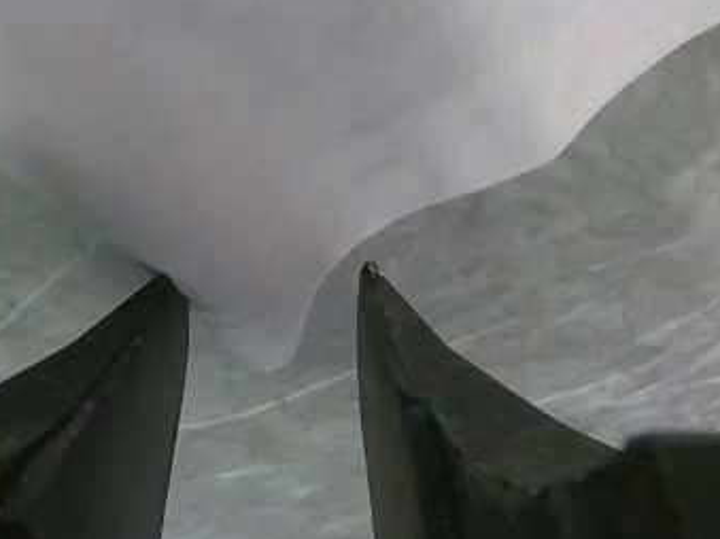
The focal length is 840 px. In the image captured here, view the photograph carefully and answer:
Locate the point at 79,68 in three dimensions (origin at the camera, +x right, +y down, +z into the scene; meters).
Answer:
(-0.038, -0.027, 0.109)

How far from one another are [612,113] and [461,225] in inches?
1.42

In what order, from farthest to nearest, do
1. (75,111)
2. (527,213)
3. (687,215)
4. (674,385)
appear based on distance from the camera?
(674,385)
(687,215)
(527,213)
(75,111)

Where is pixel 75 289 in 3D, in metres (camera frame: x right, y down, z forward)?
(-0.050, 0.004, 0.144)

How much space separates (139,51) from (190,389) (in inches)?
3.59

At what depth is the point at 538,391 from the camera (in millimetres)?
250

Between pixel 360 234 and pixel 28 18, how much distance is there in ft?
0.252

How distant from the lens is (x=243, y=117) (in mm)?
126

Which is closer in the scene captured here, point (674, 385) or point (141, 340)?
point (141, 340)

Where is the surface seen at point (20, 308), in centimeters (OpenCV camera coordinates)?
(-5.9, 0.7, 14.3)

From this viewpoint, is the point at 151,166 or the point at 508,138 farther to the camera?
the point at 508,138

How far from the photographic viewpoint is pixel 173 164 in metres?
0.128

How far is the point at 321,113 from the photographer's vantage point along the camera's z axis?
0.132 metres

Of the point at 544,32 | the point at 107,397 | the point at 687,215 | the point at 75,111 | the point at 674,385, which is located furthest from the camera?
the point at 674,385

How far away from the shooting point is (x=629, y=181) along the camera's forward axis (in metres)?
0.181

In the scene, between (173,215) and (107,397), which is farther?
(173,215)

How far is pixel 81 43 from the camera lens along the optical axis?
0.349 feet

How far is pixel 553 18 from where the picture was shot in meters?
0.133

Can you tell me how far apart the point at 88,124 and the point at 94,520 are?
0.186 feet

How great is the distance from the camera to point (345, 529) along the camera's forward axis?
0.927 feet

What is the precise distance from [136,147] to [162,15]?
2.3cm

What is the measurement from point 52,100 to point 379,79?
0.050 meters

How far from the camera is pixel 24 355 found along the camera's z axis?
0.153 m
